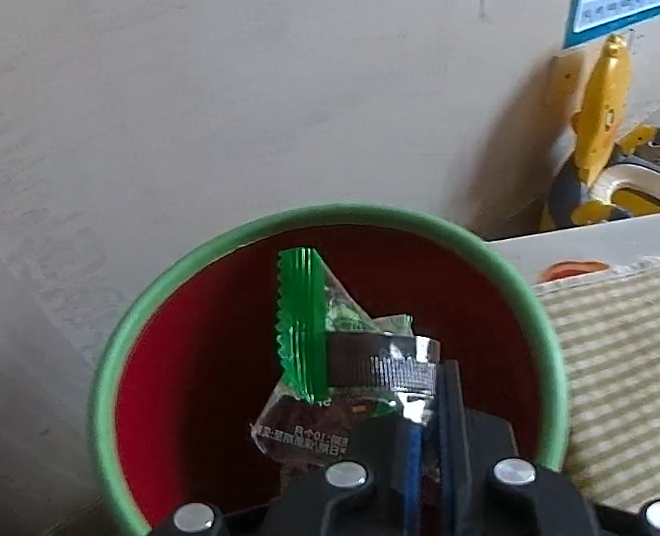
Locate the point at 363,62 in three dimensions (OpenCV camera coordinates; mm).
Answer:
(25, -187, 425)

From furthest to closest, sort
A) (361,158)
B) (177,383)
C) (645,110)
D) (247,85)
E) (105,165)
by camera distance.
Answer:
(645,110) → (361,158) → (247,85) → (105,165) → (177,383)

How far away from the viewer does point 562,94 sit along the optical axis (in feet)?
2.201

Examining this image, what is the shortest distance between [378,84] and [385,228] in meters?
0.219

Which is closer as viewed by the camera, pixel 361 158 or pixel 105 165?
pixel 105 165

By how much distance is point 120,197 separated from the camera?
0.365 m

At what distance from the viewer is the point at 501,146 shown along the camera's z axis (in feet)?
2.160

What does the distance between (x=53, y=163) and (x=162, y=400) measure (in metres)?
0.181

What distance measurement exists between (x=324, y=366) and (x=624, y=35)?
34.26 inches

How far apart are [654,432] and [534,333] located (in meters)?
0.094

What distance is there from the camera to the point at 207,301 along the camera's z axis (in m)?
0.316

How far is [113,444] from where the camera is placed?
0.220 metres

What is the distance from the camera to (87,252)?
1.229 ft

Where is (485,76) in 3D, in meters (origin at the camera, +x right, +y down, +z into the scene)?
(0.179, -0.232, 0.539)

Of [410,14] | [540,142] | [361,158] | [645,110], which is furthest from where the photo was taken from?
[645,110]

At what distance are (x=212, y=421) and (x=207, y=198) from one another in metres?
0.186

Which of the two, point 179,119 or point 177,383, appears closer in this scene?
point 177,383

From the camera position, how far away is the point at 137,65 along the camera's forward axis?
305mm

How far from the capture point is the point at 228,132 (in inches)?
15.40

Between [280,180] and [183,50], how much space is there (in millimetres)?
168

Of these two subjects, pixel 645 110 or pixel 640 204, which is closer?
pixel 640 204

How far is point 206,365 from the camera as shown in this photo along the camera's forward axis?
335 mm

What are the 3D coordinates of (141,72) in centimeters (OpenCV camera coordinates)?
(-13.8, -13.3, 31.1)
